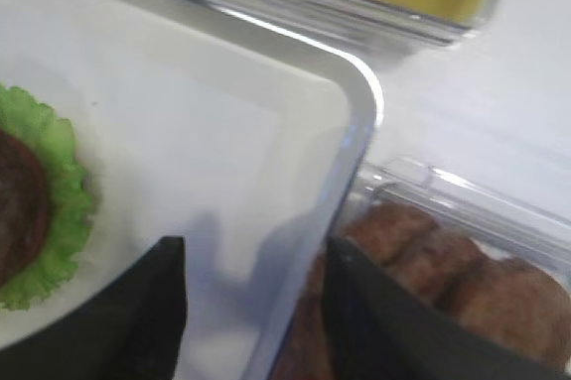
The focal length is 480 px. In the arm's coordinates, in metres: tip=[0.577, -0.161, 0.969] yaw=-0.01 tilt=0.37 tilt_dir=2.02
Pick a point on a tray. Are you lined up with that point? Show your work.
Tray: at (223, 128)
Going straight down, the gripper lands at: (296, 223)
Offset right in the image ~ -0.040 m
Offset up in the image ~ 0.051 m
Image right, in the arm's axes = (cos(yaw), sin(yaw)) = (cos(-0.01), sin(-0.01)) = (1.000, -0.010)
Image up, in the arm's axes = (-sin(yaw), cos(yaw)) = (0.010, 1.000)
Move = offset right * image right + offset up * image up = -0.040 * (1.000, -0.010) + 0.051 * (0.010, 1.000) = (-0.039, 0.051) m
Target = tip + move = (0.577, -0.161) + (-0.039, 0.051) = (0.538, -0.110) m
Length of the move = sqrt((-0.039)**2 + 0.051**2) = 0.064 m
Lined up (within 0.02 m)? 0.064 >= 0.02, so no
